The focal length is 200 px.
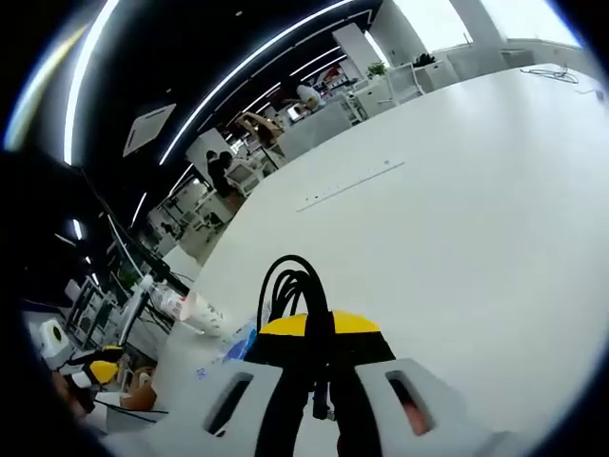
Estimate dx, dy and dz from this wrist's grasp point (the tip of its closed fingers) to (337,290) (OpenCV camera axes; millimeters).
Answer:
(20, 34, 129)

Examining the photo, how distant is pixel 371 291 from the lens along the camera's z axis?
22.5cm

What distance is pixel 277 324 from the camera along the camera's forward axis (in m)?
0.090

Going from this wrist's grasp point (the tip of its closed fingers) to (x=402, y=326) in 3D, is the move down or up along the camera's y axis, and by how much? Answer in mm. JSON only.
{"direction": "down", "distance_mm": 48}

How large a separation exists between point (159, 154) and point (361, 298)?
5.468m

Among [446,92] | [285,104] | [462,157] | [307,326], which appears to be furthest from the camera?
[285,104]

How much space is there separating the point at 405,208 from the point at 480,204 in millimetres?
121

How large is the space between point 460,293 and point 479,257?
4.9cm

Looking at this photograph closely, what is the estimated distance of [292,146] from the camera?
1141 mm

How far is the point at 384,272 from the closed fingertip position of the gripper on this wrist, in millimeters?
131

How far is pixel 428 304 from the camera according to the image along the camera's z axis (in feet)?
0.552

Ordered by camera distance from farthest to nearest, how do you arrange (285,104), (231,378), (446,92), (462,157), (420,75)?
(285,104) → (420,75) → (446,92) → (462,157) → (231,378)

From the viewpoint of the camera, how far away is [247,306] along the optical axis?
1.119 ft

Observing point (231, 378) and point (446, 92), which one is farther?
point (446, 92)

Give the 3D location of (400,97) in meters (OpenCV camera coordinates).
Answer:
(1.006, -1.464, 1.848)

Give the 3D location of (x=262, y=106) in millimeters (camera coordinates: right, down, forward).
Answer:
(-1439, -3288, 4823)

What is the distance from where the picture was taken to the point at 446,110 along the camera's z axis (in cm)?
46.6

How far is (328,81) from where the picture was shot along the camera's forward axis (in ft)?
16.113

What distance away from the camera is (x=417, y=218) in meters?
0.263

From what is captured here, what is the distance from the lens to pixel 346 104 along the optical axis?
102.62 inches

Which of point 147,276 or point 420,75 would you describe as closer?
point 147,276

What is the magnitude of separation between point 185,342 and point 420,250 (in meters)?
0.544

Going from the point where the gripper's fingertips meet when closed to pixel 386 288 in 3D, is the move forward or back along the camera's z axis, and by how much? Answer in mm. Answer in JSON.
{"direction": "forward", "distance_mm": 87}

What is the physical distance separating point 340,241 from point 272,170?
324.1 cm

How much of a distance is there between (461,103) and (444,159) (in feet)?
1.297

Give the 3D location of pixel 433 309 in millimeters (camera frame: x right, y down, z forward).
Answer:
(119, 86, 160)

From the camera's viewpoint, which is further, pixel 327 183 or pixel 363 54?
pixel 363 54
